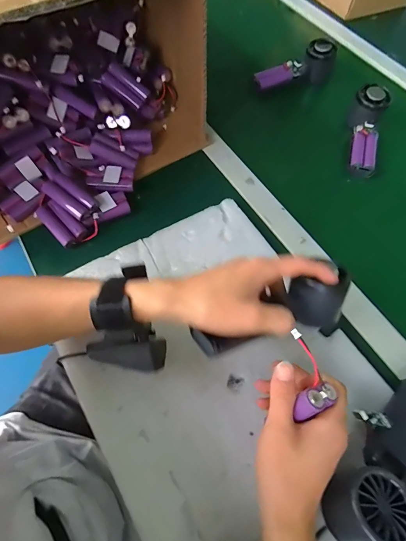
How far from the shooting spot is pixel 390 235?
24.22 inches

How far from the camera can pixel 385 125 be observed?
1.957 feet

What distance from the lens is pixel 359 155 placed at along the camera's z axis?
1.612 feet

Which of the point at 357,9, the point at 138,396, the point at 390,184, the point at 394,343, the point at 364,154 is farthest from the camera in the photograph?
the point at 357,9

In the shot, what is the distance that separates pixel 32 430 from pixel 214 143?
1.650ft

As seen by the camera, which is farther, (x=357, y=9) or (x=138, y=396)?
(x=357, y=9)

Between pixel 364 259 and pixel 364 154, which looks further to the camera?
pixel 364 259

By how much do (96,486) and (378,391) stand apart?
341 mm

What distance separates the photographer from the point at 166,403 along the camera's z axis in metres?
0.322

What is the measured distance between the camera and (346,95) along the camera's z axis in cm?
60.9

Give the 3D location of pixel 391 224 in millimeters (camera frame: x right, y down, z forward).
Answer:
(372, -91, 615)

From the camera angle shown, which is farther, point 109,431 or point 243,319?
point 109,431

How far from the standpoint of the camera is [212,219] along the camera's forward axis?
0.426 m

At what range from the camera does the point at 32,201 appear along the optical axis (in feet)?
1.353

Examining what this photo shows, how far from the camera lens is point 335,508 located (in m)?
0.272

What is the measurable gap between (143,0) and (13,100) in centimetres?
23.3

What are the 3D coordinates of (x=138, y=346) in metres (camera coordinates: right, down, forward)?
(-0.058, 0.069, 0.281)

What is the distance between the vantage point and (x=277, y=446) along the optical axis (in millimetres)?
243

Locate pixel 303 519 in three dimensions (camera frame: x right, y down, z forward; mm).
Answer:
(73, 181, 225)

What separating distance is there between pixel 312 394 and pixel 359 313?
17.4cm

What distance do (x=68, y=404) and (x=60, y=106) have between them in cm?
43.9

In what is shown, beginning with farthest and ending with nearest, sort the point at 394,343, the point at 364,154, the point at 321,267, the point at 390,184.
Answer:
the point at 390,184, the point at 364,154, the point at 394,343, the point at 321,267

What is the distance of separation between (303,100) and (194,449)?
64.3 centimetres
